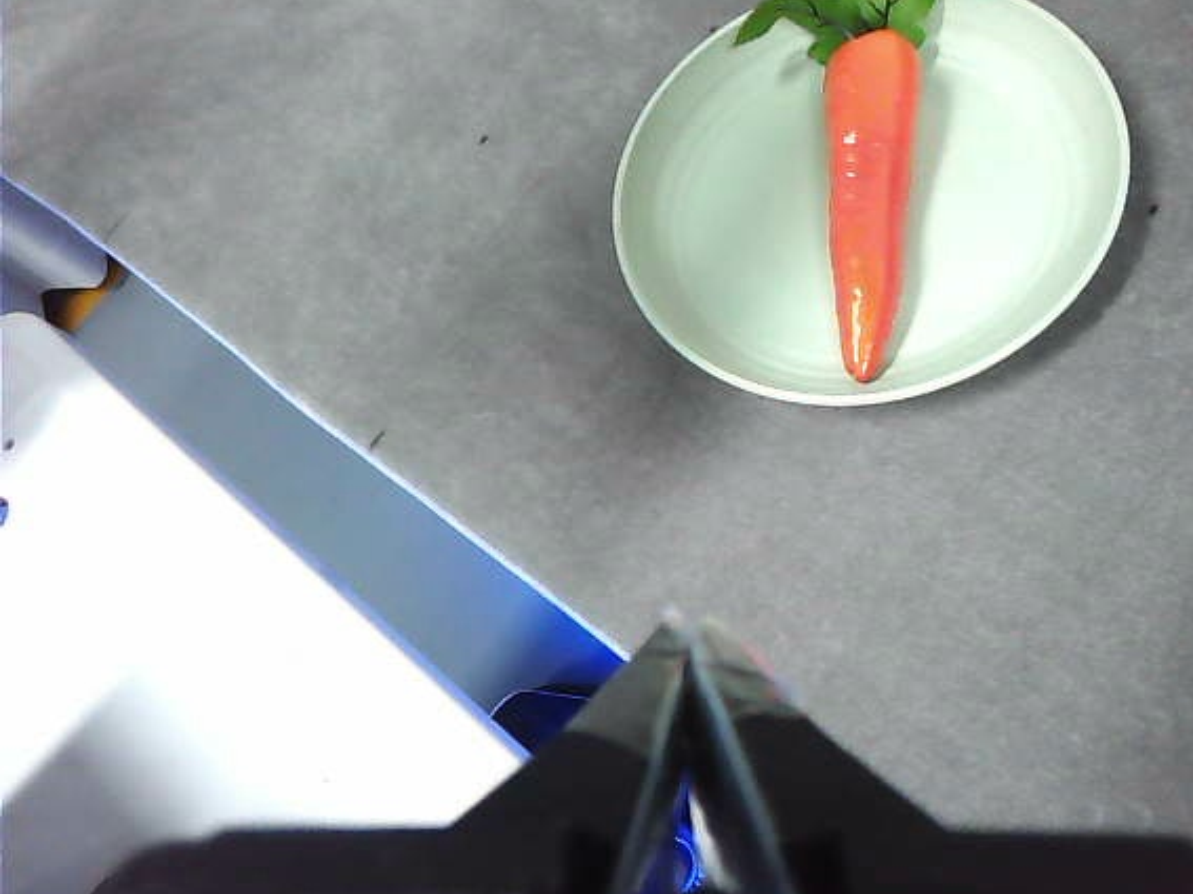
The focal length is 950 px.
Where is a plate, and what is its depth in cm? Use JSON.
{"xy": [1021, 163], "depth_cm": 38.0}
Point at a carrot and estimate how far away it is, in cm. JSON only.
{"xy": [867, 19], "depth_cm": 39.1}
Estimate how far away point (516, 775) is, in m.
0.09
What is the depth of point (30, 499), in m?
0.45
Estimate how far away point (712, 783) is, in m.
0.11
